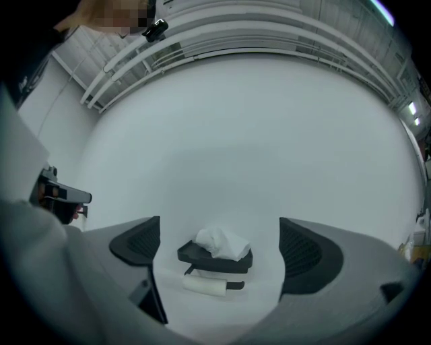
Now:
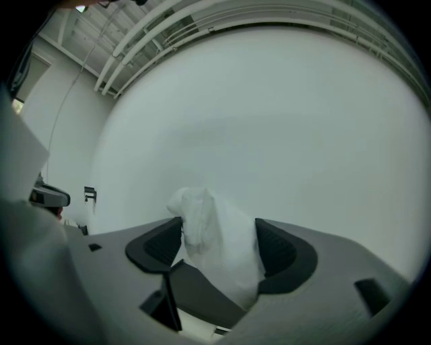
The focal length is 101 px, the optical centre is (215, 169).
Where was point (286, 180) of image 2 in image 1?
[250, 177]
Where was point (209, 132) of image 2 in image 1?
[201, 151]
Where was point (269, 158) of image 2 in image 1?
[239, 165]
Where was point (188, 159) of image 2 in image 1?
[188, 170]
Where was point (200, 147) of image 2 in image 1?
[196, 161]
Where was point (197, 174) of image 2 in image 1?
[196, 179]
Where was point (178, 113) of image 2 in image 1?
[175, 136]
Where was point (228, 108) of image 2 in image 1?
[213, 135]
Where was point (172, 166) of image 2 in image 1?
[176, 175]
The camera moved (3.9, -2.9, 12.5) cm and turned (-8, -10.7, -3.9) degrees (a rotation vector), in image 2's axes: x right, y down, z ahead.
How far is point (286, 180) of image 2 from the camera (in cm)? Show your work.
Match in image 1: (250, 177)
Lens distortion: too large to triangulate
Depth by eye ≈ 15.9 cm
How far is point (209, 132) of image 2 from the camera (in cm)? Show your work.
Match in image 1: (201, 151)
Lens distortion: small
Corrected for the turn = (201, 151) rotated by (8, 10.7, 3.9) degrees = (222, 136)
Parallax in x = 222 − 209 = 13 px
Pixels from centre = 222 − 215 = 7 px
Depth = (focal length × move right − pixels from centre × move ahead) ÷ parallax = (101 × 3.9 − 7 × 12.5) ÷ 13 = (393.9 − 87.5) ÷ 13 = 306.4 ÷ 13 = 23.6 cm
